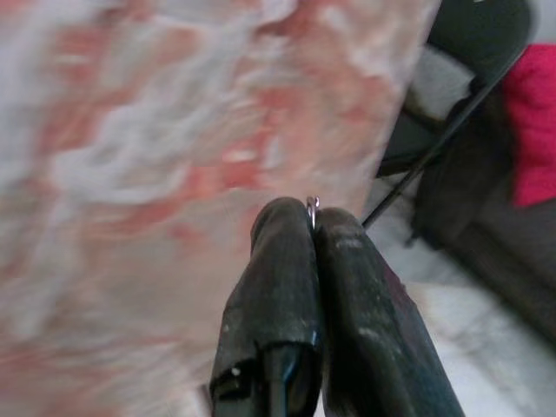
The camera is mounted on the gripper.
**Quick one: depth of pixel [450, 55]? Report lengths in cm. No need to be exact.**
83 cm from the camera.

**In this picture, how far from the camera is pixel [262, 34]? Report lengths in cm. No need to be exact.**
About 22 cm.

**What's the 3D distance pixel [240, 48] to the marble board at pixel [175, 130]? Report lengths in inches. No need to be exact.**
They're about 3 in apart.

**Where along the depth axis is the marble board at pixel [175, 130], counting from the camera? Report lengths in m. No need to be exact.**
Roughly 0.23 m from the viewpoint.

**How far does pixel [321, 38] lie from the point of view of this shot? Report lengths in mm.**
Around 246 mm.

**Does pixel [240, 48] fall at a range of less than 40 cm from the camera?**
Yes.

